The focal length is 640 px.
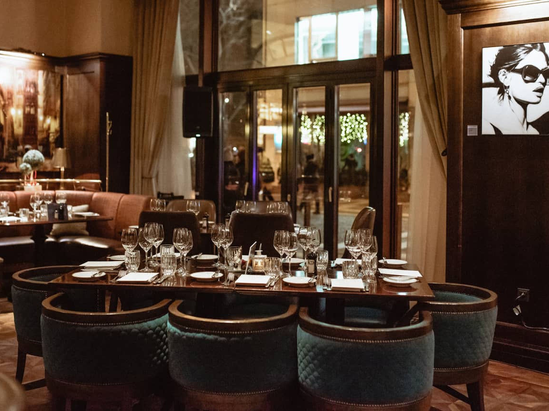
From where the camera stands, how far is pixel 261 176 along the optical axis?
7.91m

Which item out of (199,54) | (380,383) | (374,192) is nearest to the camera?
(380,383)

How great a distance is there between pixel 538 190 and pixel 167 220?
259 centimetres

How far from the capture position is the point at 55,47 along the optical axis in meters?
9.03

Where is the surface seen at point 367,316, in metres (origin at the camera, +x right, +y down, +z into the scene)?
(0.57, 0.68, 3.90)

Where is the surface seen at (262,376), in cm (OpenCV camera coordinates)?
(-5, 76, 283)

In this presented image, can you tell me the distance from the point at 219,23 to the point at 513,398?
5.97m

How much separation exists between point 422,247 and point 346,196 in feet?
4.27

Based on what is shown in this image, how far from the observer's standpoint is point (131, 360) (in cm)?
297

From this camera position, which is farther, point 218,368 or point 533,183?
point 533,183

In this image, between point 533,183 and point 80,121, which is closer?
point 533,183

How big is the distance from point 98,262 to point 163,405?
0.97 metres

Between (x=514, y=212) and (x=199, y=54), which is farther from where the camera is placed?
(x=199, y=54)

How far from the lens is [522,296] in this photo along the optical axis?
4562 mm

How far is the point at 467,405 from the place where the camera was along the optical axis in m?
3.73

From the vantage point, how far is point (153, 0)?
27.9 ft

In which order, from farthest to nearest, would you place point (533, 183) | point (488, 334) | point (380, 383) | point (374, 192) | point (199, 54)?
point (199, 54), point (374, 192), point (533, 183), point (488, 334), point (380, 383)

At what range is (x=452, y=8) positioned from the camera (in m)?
4.72

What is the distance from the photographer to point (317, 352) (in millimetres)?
2749

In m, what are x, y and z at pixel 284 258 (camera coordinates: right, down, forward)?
(0.06, 0.32, 3.88)

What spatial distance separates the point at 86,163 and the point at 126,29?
1.94 meters

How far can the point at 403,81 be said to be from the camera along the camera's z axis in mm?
6434

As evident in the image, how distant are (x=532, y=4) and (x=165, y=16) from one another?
518cm
